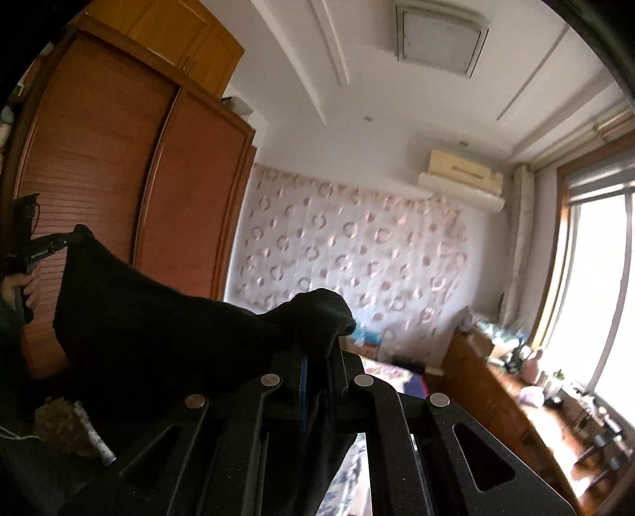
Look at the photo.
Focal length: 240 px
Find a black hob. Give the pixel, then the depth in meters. I can't spot any black hob.
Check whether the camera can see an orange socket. No
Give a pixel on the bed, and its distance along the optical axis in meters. (381, 369), 1.68 m
